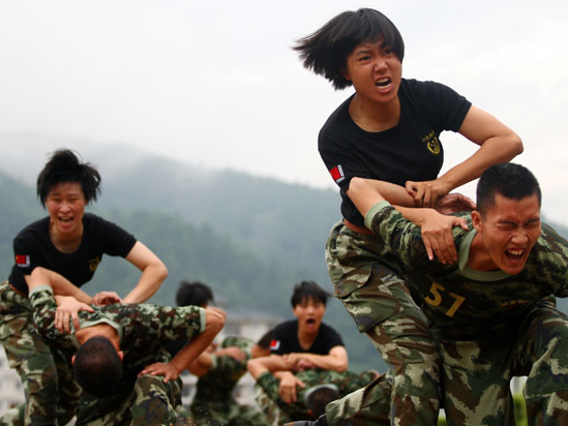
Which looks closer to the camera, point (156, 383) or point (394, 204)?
point (394, 204)

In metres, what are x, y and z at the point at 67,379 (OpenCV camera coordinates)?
(-1.88, 1.46, 7.23)

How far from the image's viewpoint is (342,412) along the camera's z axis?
17.3ft

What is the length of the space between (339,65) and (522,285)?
5.94 feet

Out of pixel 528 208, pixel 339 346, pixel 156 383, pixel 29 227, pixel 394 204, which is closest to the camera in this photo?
pixel 528 208

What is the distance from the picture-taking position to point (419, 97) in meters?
5.27

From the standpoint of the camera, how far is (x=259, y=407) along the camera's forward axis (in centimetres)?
958

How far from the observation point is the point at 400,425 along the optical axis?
461 cm

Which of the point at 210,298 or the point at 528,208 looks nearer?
the point at 528,208

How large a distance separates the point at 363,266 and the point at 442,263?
719 millimetres

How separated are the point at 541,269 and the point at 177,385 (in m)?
3.14

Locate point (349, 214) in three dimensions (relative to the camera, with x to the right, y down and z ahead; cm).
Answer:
(41, 1, 521)

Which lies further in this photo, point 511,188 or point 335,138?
point 335,138

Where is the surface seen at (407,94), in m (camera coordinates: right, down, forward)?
(0.79, -0.76, 5.29)

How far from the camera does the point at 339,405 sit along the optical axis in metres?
5.32

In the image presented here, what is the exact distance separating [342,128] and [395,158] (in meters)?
0.39

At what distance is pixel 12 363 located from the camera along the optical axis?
716 cm

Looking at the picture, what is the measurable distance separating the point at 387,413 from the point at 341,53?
2250 mm

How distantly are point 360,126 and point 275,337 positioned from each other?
170 inches

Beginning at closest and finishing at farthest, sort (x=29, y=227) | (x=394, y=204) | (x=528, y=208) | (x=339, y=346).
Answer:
(x=528, y=208)
(x=394, y=204)
(x=29, y=227)
(x=339, y=346)

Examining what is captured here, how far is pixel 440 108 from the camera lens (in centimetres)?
523

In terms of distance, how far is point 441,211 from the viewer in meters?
5.05

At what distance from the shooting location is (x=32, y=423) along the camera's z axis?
6.63 meters
